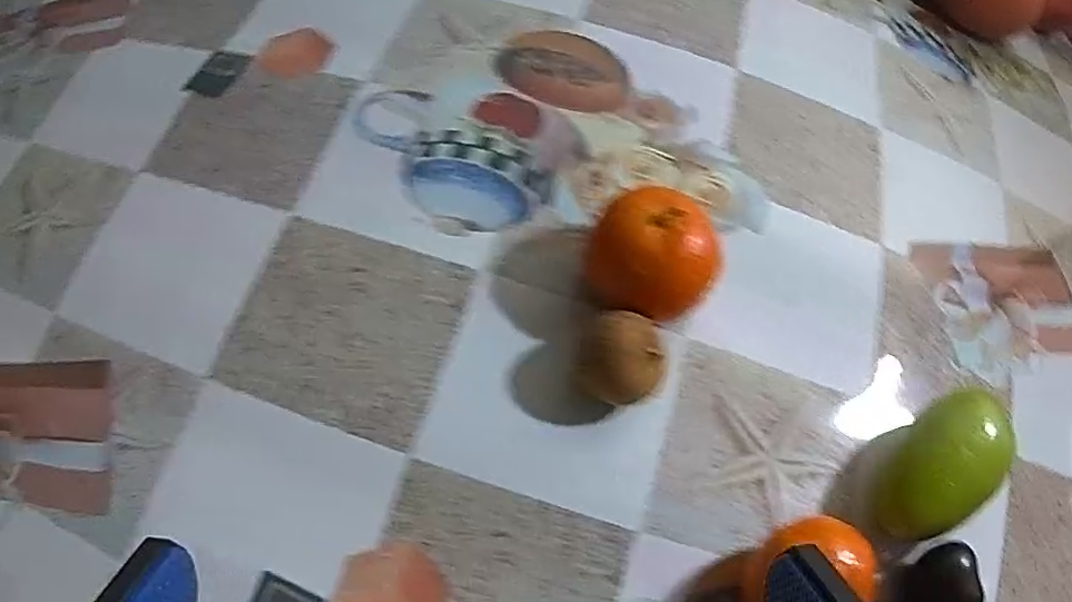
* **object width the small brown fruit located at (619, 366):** 2.3 centimetres
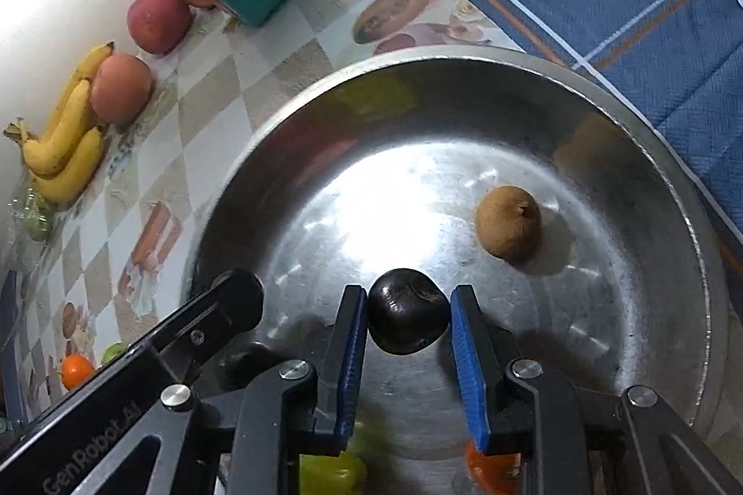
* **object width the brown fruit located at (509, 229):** 2.4 centimetres
